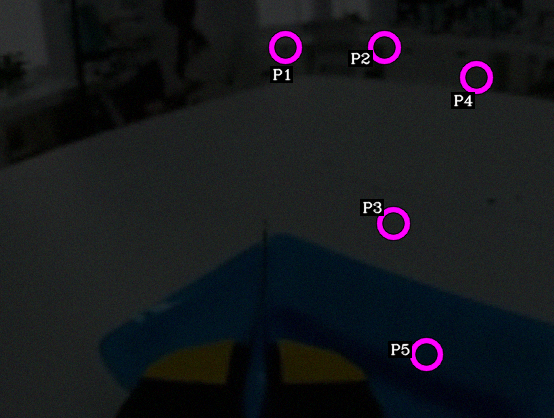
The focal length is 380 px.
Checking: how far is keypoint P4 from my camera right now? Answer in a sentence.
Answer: The camera is 208 cm from keypoint P4.
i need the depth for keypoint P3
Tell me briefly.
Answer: Close to 31 cm.
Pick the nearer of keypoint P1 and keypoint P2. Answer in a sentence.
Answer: Keypoint P2 is nearer.
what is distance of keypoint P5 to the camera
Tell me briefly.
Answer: Approximately 17 cm.
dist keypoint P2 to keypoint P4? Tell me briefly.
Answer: About 75 cm.
